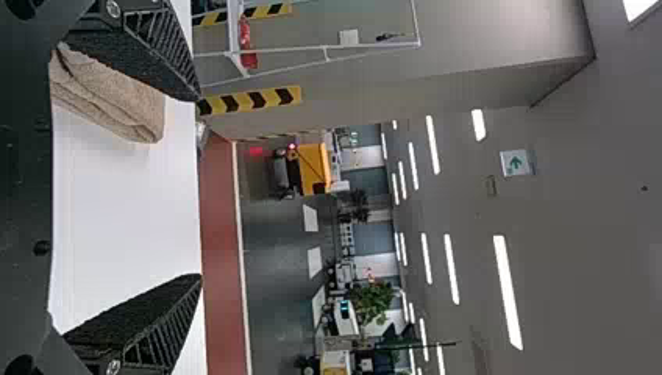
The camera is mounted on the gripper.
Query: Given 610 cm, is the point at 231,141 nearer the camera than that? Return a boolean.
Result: true
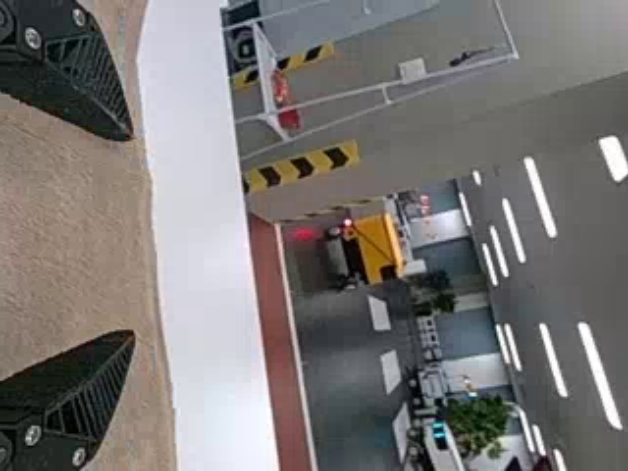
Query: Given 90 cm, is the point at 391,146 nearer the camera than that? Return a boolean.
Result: false
